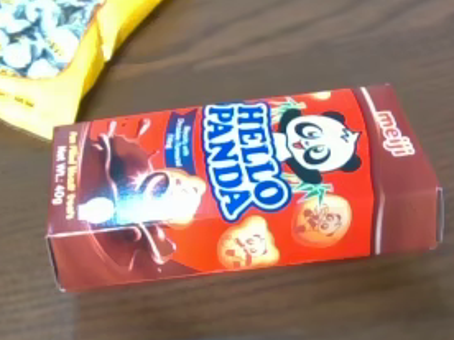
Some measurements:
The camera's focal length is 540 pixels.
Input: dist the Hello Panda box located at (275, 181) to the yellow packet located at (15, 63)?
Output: Approx. 6.4 inches
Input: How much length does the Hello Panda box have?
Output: Approx. 5.4 inches
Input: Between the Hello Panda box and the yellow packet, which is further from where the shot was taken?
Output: The yellow packet
